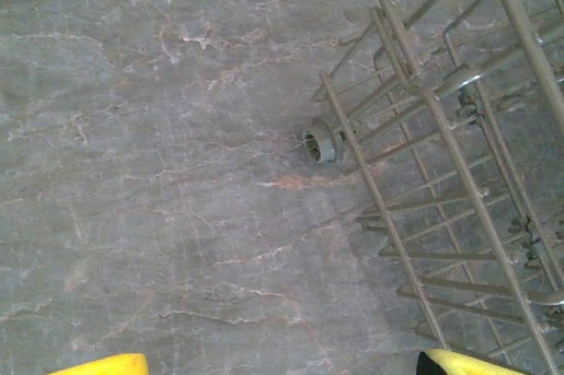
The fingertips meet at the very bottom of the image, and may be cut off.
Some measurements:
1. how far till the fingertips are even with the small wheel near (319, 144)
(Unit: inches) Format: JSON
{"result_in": 8.5}
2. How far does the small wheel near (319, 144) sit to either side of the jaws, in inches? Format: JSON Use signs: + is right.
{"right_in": 1.0}
